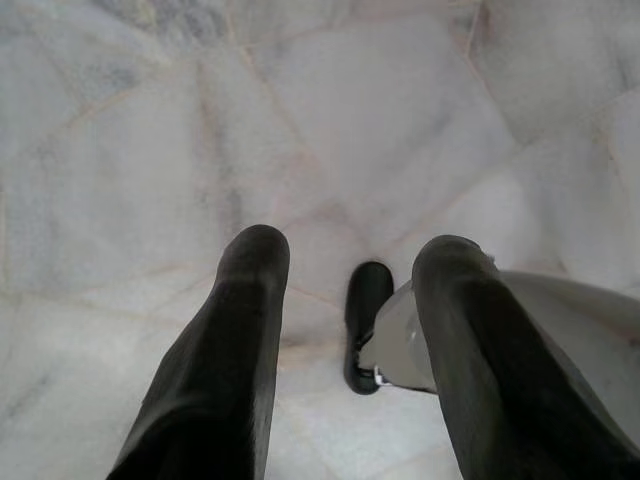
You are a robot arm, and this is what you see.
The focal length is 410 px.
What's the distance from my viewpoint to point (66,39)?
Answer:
It's 62.0 cm away.
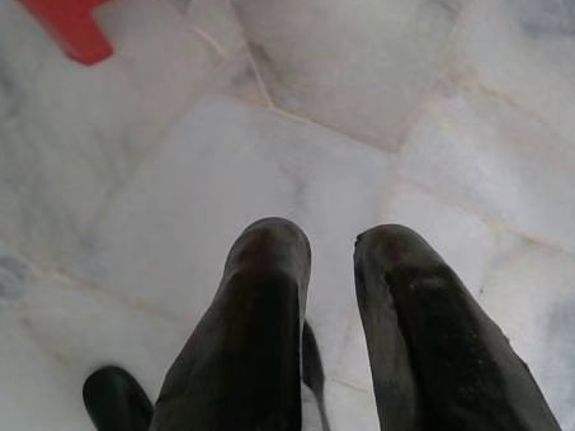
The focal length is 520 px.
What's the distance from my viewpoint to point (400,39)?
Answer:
It's 65.7 cm away.
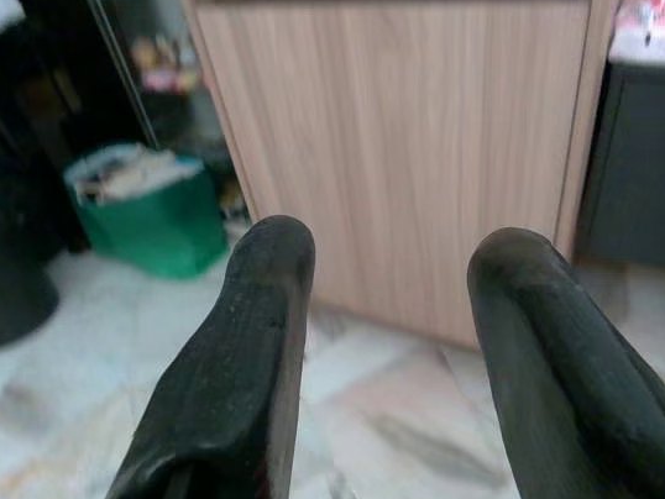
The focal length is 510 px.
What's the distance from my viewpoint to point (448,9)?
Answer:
It's 56.7 cm away.
